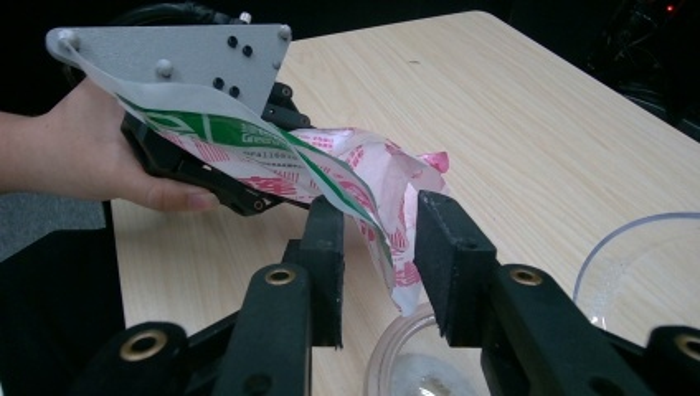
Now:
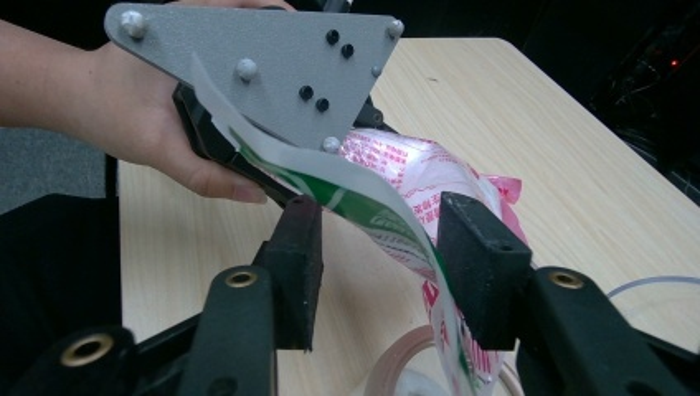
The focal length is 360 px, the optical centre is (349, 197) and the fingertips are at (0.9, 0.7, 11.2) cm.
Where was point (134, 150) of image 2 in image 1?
[94, 183]
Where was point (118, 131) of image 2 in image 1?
[76, 169]
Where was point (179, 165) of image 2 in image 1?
[135, 186]
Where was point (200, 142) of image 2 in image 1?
[150, 160]
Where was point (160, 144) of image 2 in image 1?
[116, 171]
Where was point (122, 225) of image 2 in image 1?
[118, 244]
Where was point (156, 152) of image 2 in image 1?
[113, 179]
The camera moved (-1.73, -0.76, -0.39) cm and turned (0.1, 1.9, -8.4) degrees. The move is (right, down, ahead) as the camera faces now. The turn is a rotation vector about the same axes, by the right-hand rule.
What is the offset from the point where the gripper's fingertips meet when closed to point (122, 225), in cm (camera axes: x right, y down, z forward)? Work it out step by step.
Same point in image 1: (118, 244)
Lens distortion: small
With the camera's turn undone = (118, 244) rotated by (-0.1, -1.9, 8.4) degrees = (96, 210)
Disparity in x = 96 - 122 = -26 px
Pixels from centre = 96 - 349 = -253 px
Depth = (focal length * move right - pixels from centre * move ahead) / disparity = (360 * (-1.73) - (-253) * (-0.39)) / (-26) = (-622.8 - 98.67) / (-26) = -721.47 / (-26) = 27.7 cm
Right of the camera = (x - centre x) * depth / focal length = (122 - 349) * 27.7 / 360 = -17.5 cm
Down from the camera = (y - centre y) * depth / focal length = (225 - 197) * 27.7 / 360 = 2.2 cm
From the fingertips = (right, down, depth) - fingertips = (-17.5, 2.2, 27.7) - (0.9, 0.7, 11.2) = (-18.4, 1.5, 16.5) cm
Between the fingers? no
